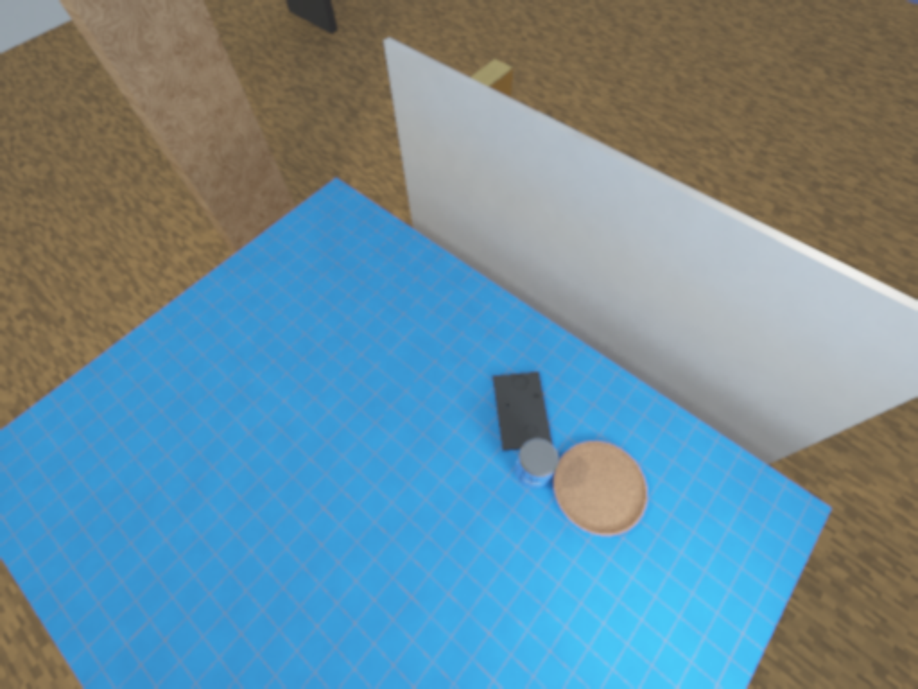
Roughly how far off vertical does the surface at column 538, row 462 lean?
90 degrees.
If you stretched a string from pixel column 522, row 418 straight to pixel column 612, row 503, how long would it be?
245 millimeters.
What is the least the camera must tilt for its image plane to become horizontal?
28 degrees.
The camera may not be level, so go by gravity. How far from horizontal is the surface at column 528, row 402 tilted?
1 degree.
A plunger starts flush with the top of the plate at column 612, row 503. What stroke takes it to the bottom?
16 millimeters.
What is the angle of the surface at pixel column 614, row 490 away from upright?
90 degrees.
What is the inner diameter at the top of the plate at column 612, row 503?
177 millimeters.
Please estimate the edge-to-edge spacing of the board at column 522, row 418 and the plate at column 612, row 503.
31 millimeters.
